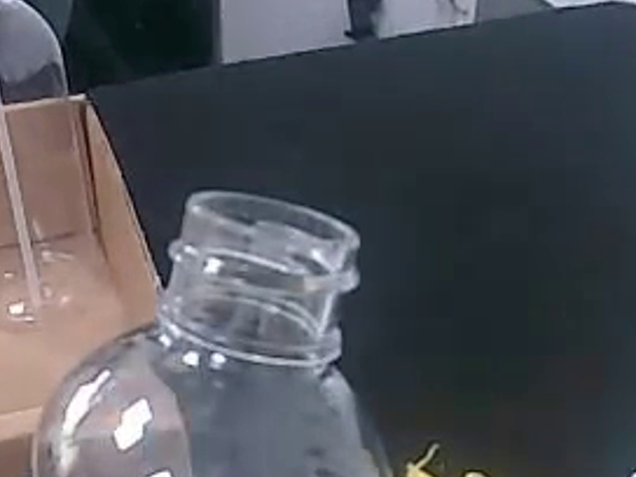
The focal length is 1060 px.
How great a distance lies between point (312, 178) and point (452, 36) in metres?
0.141

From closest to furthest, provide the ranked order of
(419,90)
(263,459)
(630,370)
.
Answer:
(263,459), (630,370), (419,90)

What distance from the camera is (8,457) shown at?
0.723 feet

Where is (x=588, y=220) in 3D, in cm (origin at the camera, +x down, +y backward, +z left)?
(-0.5, -39.3, -9.5)

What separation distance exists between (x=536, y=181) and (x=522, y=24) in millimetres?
140

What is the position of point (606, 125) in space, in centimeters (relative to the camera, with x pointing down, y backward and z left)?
(-4.4, -45.0, -11.4)

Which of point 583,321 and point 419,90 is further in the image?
point 419,90

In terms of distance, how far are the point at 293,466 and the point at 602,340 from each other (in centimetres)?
24.4

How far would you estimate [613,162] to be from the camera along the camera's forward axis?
16.79 inches

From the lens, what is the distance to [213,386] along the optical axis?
11.2 cm

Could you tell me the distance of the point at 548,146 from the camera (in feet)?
1.434

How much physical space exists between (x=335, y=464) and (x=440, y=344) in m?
0.224

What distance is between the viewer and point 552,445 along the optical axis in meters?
0.301

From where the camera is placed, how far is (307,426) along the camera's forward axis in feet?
0.372

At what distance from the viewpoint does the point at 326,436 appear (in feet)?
0.374

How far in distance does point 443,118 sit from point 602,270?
115 mm

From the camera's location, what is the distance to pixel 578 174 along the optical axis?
16.53 inches

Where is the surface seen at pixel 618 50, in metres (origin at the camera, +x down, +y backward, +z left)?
(-0.083, -0.506, -0.133)

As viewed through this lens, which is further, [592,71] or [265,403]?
[592,71]

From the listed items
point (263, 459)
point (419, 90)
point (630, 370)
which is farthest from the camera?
point (419, 90)

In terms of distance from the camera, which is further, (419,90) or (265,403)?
(419,90)

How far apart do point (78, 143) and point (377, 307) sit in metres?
0.112

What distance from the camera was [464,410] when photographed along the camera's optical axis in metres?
0.311
